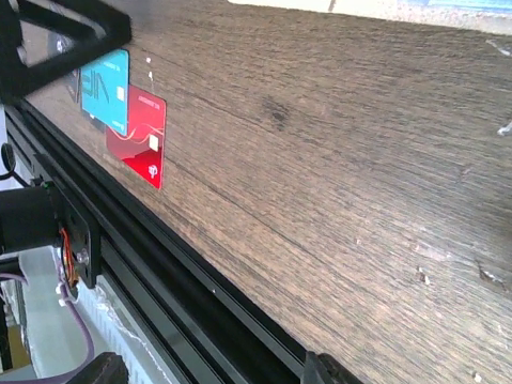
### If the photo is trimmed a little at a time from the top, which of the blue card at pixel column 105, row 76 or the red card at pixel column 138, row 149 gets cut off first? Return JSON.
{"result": "the blue card"}

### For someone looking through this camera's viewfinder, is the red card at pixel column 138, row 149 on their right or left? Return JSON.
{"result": "left"}

